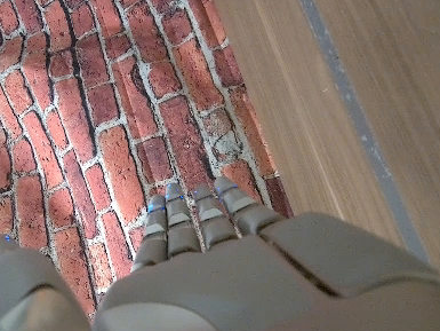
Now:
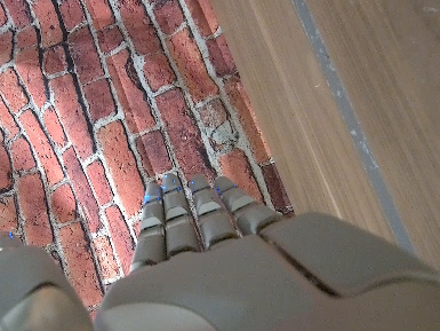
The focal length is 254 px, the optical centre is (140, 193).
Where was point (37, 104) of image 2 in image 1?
[41, 106]
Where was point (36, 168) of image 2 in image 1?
[35, 171]
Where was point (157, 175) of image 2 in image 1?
[157, 182]
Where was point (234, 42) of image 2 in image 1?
[241, 52]
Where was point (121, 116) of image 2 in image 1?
[124, 121]
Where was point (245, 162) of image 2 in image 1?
[248, 173]
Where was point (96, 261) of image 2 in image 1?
[90, 269]
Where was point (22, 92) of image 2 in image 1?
[27, 93]
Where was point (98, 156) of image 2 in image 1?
[98, 160]
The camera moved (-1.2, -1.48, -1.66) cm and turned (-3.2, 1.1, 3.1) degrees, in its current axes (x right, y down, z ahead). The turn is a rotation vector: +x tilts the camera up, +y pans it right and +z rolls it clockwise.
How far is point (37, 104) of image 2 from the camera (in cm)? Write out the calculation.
In image 1: (41, 106)
Lens distortion: small, but non-square pixels can throw off triangulation
Depth ≈ 60.2 cm
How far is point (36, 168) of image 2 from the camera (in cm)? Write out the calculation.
In image 1: (35, 171)
Lens distortion: small
With the camera's turn undone = (35, 171) rotated by (3.2, -1.1, -3.1) degrees = (27, 162)
Disparity in x = 27 − 36 = -9 px, too small to triangulate
Depth ≈ 65.0 cm
